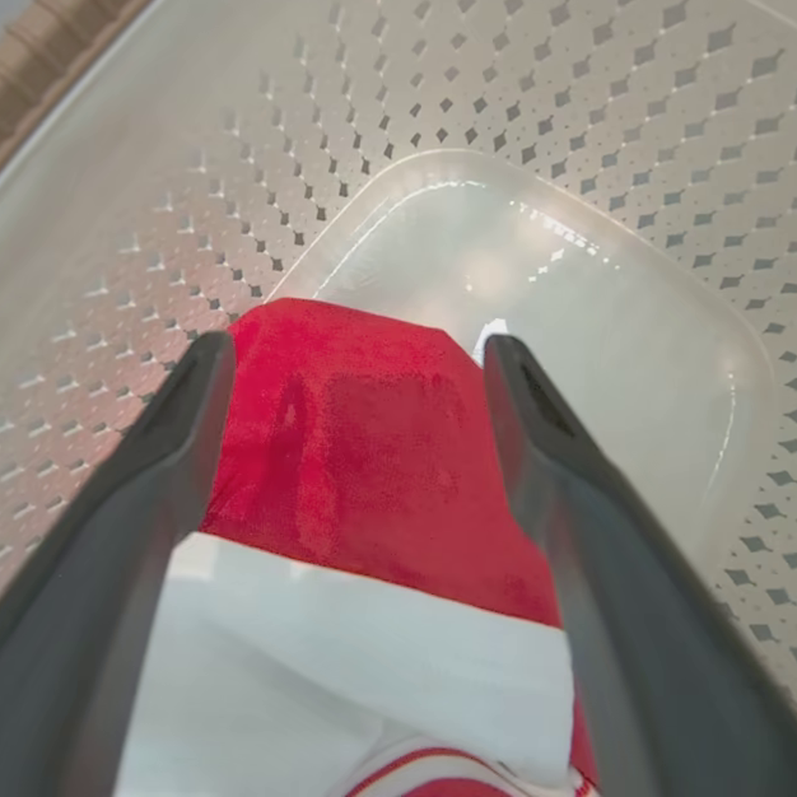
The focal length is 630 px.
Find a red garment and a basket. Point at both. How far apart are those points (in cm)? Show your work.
Red garment: at (359, 483), depth ~ 18.1 cm
Basket: at (574, 113), depth ~ 20.2 cm
Gap in the image plane ~ 13.4 cm
Depth gap = 20.2 - 18.1 = 2.1 cm
Straight-line distance = sqrt(gap in the image plane**2 + depth gap**2) = sqrt(13.4**2 + 2.1**2) = 13.6 cm
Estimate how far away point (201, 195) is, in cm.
15.3
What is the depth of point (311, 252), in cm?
22.7
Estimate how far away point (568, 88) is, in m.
0.193
